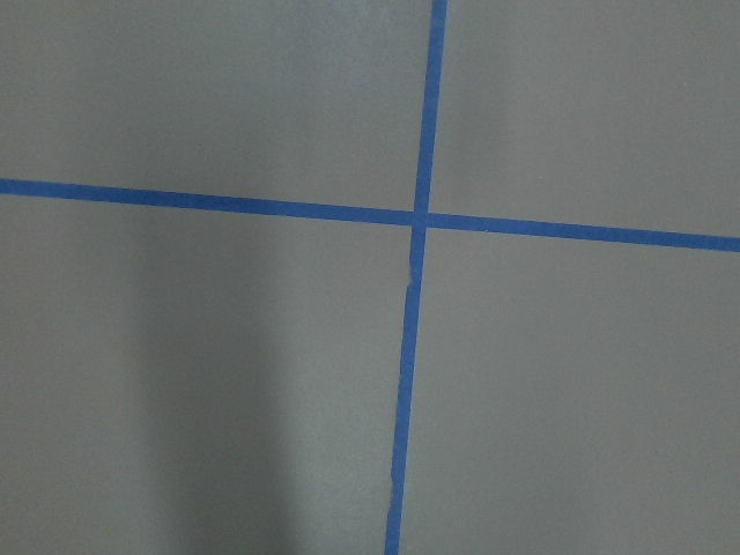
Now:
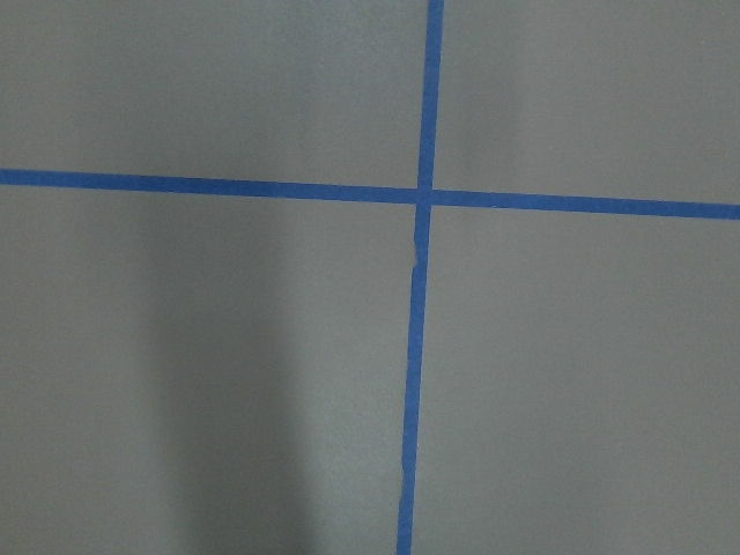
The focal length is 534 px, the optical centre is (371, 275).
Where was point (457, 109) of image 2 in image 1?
[454, 135]
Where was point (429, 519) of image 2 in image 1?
[415, 529]
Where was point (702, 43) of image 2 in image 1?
[687, 80]
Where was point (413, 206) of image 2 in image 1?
[409, 228]
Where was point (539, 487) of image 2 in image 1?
[521, 498]
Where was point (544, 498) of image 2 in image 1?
[525, 509]
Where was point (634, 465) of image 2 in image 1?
[610, 478]
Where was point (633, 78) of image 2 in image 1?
[622, 110]
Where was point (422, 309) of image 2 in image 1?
[415, 327]
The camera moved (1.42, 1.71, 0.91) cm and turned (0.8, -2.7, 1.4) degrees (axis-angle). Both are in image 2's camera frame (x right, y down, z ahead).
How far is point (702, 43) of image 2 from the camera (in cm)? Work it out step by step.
Same point in image 1: (687, 80)
Lens distortion: small
With the camera's turn undone = (687, 80) rotated by (-0.8, 2.7, -1.4) degrees = (715, 75)
Parallax in y = 75 − 43 = 32 px
Pixels from centre = 75 − 275 = -200 px
Depth = (focal length × move down − pixels from centre × move ahead) ÷ parallax = (534 × 1.71 − (-200) × 0.91) ÷ 32 = (913.14 − (-182)) ÷ 32 = 1095.14 ÷ 32 = 34.2 cm
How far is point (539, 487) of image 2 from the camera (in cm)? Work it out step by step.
Same point in image 1: (521, 498)
Lens distortion: small
With the camera's turn undone = (521, 498) rotated by (-0.8, 2.7, -1.4) degrees = (555, 506)
Parallax in y = 506 − 487 = 19 px
Pixels from centre = 506 − 275 = 231 px
Depth = (focal length × move down − pixels from centre × move ahead) ÷ parallax = (534 × 1.71 − 231 × 0.91) ÷ 19 = (913.14 − 210.21) ÷ 19 = 702.93 ÷ 19 = 37.0 cm
